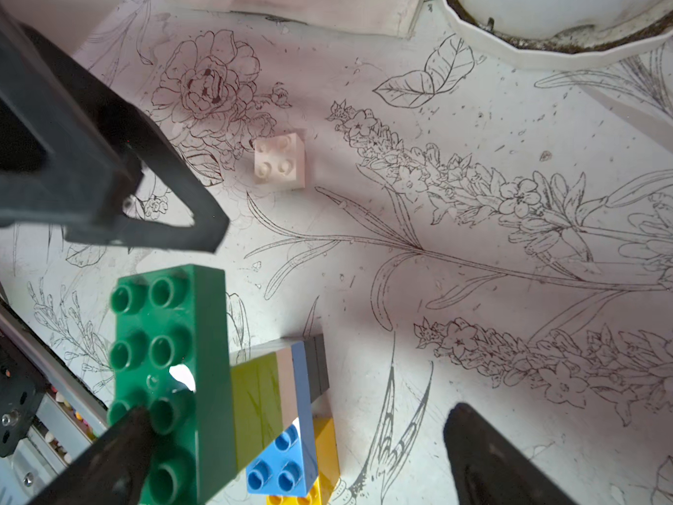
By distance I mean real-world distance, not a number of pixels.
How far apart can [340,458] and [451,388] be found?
0.260ft

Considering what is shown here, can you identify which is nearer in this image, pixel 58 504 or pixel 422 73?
pixel 58 504

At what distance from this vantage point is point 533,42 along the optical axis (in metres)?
0.21

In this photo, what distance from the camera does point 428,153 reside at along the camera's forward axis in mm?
221

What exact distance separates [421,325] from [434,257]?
40 mm

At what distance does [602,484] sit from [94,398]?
1.127 ft

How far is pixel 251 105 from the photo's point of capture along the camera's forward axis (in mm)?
258

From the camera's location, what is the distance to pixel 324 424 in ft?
0.67

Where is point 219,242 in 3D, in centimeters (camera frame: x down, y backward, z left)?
(-0.4, -13.1, 4.9)

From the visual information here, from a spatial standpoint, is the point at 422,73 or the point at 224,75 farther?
the point at 224,75

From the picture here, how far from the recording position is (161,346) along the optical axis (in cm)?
8.2

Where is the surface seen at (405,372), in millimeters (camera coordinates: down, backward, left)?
(67, -210, -40)

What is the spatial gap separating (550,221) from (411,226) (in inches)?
2.95

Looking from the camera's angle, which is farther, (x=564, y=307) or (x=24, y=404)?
(x=24, y=404)

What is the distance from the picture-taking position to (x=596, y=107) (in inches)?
7.98

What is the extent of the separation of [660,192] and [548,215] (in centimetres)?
5.1

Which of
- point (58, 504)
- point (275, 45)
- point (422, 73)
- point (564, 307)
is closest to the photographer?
point (58, 504)

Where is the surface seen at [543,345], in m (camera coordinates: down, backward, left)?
(0.046, -0.195, -0.110)

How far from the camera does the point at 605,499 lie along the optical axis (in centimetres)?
18.3

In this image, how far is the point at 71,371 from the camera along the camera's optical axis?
276 millimetres

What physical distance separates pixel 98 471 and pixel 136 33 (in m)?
0.37

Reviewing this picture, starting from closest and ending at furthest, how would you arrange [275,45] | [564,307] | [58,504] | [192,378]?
1. [58,504]
2. [192,378]
3. [564,307]
4. [275,45]

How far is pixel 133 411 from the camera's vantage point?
8.3 cm
